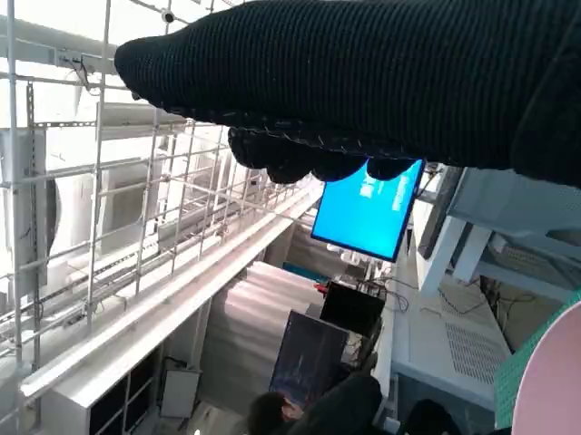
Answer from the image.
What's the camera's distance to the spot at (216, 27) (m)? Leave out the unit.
0.067
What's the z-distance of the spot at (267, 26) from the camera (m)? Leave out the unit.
0.062
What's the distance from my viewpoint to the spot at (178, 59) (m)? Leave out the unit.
0.070
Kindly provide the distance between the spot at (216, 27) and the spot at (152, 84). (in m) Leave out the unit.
0.017
